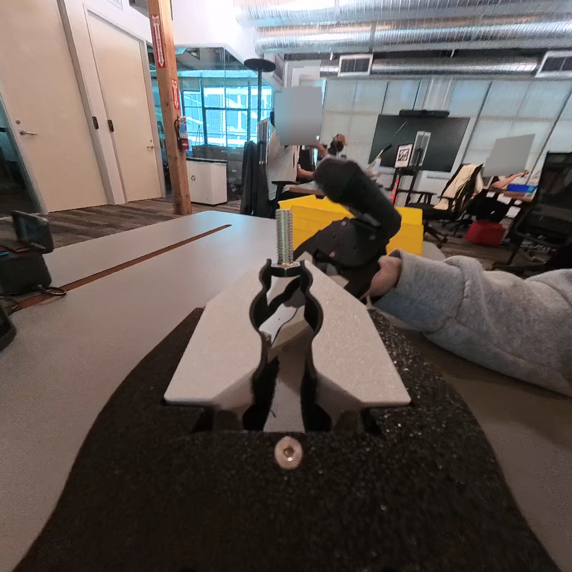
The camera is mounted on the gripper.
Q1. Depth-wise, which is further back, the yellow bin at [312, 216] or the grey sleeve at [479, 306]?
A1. The yellow bin.

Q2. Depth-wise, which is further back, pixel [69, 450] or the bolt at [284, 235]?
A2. Pixel [69, 450].

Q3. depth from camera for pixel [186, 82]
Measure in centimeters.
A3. About 450.7 cm.

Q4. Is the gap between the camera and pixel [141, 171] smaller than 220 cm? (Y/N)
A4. N.

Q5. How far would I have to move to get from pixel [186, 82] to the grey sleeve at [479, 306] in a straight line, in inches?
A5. About 240.1 in.

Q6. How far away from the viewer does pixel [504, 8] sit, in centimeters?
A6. About 315.1 cm.

